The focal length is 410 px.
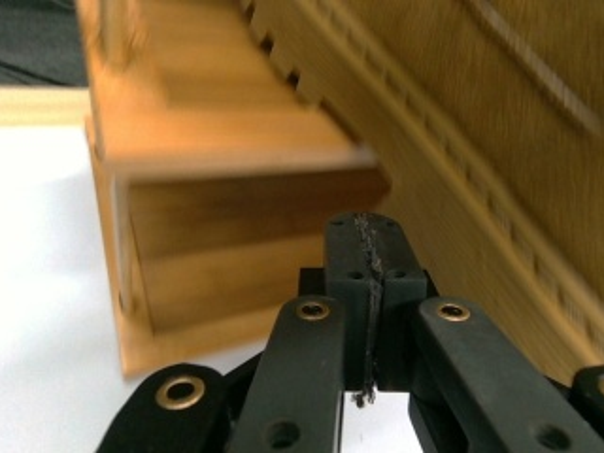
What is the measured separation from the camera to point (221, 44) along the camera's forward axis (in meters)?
0.16

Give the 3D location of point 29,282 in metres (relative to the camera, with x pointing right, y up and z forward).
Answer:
(-0.175, -0.036, 0.271)

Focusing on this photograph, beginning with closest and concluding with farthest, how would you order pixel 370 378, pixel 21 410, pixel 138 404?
pixel 138 404
pixel 370 378
pixel 21 410

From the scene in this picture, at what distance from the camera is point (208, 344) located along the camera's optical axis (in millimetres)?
274

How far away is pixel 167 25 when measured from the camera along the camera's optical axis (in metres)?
0.15

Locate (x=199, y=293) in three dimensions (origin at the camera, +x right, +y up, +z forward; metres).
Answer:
(-0.073, -0.048, 0.297)

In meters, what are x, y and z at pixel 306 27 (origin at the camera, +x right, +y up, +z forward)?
(0.002, 0.070, 0.144)

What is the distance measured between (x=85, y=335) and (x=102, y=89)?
19.2 centimetres

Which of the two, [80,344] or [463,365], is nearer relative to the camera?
[463,365]

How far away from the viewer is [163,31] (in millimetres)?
153

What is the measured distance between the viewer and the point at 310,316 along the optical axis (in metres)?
0.07

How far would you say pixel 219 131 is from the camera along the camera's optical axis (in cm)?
12.7

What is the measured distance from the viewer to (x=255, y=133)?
132 mm

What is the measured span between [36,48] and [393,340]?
5.325 feet

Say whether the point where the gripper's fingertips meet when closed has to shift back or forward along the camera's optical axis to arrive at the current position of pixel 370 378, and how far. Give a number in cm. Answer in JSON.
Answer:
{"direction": "back", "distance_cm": 2.6}

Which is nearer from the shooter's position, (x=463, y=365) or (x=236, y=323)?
(x=463, y=365)

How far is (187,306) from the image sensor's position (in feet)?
0.95

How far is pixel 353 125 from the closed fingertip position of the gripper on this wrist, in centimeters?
5.4

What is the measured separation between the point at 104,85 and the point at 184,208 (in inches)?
8.57

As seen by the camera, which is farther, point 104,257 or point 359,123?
point 104,257

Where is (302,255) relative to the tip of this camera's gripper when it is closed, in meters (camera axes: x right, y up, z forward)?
(-0.015, -0.017, 0.231)

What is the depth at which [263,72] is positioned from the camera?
0.518 ft

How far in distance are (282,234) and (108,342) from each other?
152 mm

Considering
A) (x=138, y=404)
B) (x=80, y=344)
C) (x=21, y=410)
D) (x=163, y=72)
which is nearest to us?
(x=138, y=404)

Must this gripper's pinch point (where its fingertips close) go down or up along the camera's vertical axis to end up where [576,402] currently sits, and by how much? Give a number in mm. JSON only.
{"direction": "down", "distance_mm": 18}

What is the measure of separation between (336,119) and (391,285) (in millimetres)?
84

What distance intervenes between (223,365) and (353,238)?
0.668 ft
